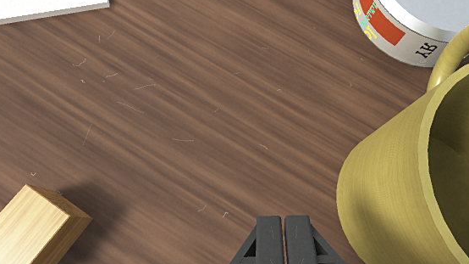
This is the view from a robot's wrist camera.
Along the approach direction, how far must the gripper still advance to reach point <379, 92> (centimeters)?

11.2

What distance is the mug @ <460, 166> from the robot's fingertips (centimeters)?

13.4

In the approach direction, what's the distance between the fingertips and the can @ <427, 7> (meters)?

0.111

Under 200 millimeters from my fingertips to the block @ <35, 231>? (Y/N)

Y

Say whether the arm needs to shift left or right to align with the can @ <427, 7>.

right

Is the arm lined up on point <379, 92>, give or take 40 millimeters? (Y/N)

N

